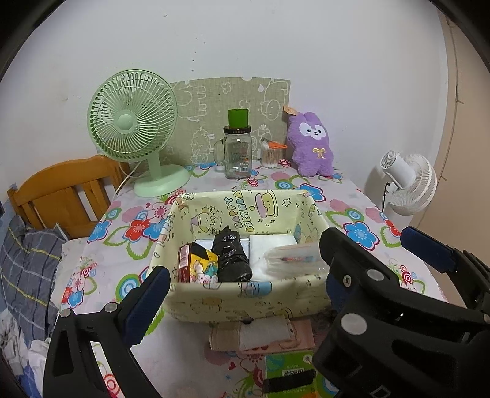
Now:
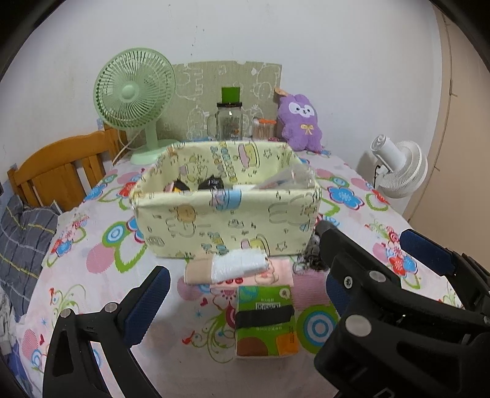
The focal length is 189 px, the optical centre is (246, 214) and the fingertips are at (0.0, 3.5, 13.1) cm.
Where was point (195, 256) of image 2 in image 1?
[219, 323]
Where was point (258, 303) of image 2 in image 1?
[285, 370]
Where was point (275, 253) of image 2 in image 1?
[297, 315]
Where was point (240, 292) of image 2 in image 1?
[268, 361]
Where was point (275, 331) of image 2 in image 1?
[299, 392]
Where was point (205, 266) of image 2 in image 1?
[232, 337]
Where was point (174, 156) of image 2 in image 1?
[184, 208]
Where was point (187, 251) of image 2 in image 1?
[211, 320]
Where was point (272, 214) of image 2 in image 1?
[299, 294]
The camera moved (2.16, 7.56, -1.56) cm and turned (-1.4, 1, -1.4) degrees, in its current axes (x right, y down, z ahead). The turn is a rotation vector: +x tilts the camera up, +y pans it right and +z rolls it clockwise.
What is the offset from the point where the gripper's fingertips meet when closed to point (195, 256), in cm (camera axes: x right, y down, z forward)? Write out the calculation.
Match in image 1: (219, 323)
Lens distortion: too large to triangulate
Depth by eye: about 21.7 cm
Right of the camera: about -6.1 cm
Down from the camera: about 5.0 cm
From the fingertips = (right, down, depth) - fingertips = (-6.1, 5.0, 21.7) - (0.0, 3.5, 13.1) = (-6.1, 1.5, 8.6) cm
Between the fingers? no
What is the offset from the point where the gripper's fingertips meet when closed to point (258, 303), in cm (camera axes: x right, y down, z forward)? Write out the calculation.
Match in image 1: (285, 370)
Lens distortion: too large to triangulate
Depth by eye: about 16.1 cm
Right of the camera: about 1.1 cm
Down from the camera: about 8.3 cm
From the fingertips = (right, down, depth) - fingertips = (1.1, 8.3, 16.1) - (0.0, 3.5, 13.1) = (1.1, 4.8, 3.0) cm
Between the fingers? no
